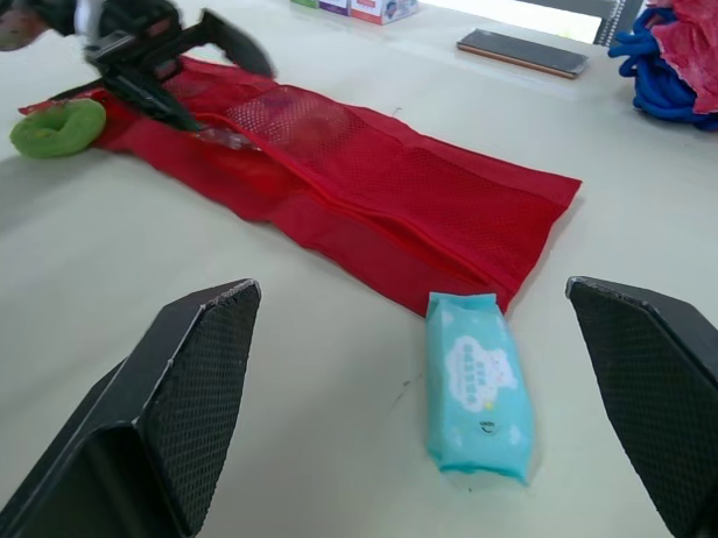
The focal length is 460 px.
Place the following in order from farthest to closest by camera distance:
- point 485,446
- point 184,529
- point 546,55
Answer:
point 546,55 > point 485,446 > point 184,529

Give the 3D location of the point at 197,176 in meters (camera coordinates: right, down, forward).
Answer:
(-0.126, -0.073, 0.360)

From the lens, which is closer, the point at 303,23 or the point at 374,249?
the point at 374,249

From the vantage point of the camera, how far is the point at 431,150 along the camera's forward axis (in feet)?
1.286

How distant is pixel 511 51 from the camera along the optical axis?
1.858 ft

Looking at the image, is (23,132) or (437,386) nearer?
(437,386)

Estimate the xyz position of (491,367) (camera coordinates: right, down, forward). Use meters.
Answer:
(0.062, 0.046, 0.215)

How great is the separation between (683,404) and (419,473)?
15.7 centimetres

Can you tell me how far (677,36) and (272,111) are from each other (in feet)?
1.238

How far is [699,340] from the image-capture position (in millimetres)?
66

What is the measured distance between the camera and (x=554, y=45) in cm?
60.2

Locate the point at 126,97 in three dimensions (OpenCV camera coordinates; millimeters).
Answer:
(-166, -123, 327)

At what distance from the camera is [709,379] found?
0.060m

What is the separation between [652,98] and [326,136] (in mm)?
326

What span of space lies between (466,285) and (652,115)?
12.95 inches

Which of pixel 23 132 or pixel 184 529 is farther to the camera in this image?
pixel 23 132

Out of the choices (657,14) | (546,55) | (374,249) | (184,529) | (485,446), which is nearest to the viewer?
(184,529)

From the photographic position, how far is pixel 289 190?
34.4cm

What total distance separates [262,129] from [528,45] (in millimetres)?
398

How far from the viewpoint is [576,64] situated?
0.544 metres

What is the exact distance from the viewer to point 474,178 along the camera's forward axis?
0.364m

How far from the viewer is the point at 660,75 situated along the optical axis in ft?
1.431

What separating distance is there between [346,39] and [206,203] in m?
0.374
